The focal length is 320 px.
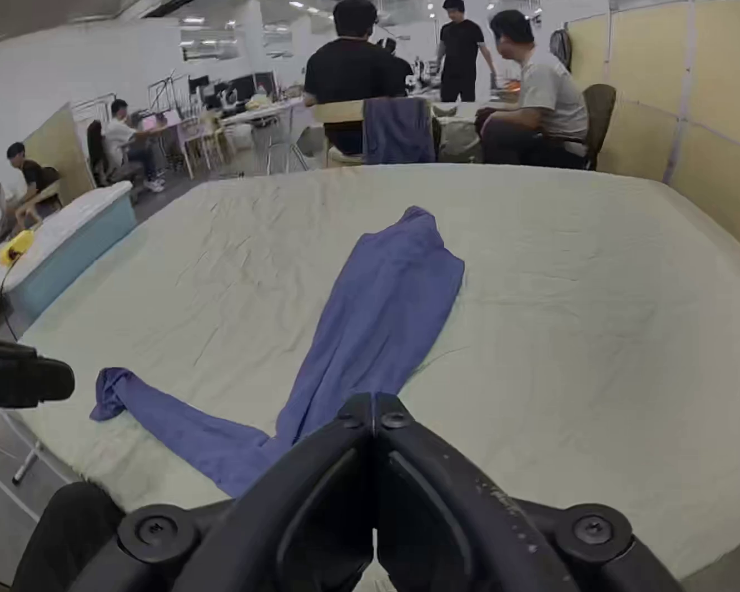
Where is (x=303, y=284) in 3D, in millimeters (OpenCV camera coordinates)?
(-125, -21, 583)

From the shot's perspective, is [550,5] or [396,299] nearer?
[396,299]

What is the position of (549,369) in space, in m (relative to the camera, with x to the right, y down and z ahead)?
(0.236, 0.104, 0.371)

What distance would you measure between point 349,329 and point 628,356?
423 mm

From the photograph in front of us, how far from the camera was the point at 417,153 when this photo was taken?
132.5cm

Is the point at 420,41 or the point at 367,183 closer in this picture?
the point at 367,183

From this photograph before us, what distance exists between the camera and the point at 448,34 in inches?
98.26

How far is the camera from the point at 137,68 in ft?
11.617

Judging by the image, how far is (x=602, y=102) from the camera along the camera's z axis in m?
1.023

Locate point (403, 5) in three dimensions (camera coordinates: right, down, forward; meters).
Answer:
(0.730, -6.520, 5.033)

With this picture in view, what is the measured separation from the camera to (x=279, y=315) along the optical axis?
522 millimetres

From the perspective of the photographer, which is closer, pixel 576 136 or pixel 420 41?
pixel 576 136

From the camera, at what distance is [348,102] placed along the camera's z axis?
1192 mm

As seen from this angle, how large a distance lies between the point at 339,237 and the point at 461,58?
3.233 m

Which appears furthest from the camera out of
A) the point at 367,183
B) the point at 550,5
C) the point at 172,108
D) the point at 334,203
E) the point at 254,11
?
the point at 254,11

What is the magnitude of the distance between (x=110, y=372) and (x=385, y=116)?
4.265 ft

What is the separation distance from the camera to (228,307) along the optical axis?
55.4cm

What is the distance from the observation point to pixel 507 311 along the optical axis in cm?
46.5

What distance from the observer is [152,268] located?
703 millimetres

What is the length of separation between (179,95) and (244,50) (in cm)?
288.7

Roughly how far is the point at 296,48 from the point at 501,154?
760.8 centimetres

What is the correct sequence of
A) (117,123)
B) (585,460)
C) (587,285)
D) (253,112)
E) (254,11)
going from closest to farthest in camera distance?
(585,460), (587,285), (253,112), (117,123), (254,11)

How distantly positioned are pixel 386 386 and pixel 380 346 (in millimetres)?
69
